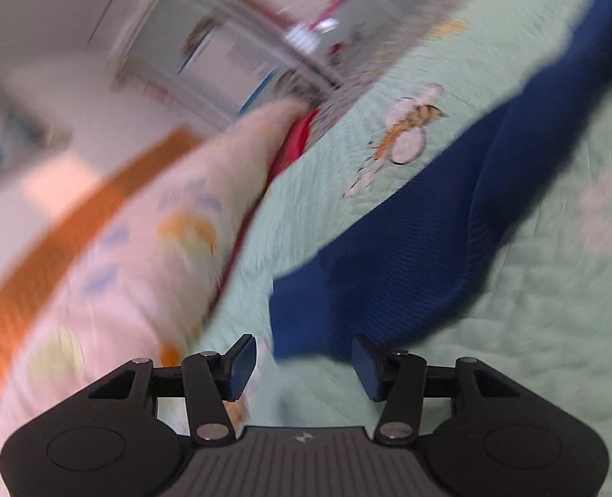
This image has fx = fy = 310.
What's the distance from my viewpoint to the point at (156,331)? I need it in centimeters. Somewhere near 30.6 cm.
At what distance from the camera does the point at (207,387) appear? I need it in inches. Roughly 3.1 in from the viewpoint.
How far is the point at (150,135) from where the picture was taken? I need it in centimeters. Maybe 160.0 cm.
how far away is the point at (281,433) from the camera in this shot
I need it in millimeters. About 59 mm from the camera.
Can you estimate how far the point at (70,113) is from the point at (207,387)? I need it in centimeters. I get 188.6 cm.
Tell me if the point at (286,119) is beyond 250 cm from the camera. no
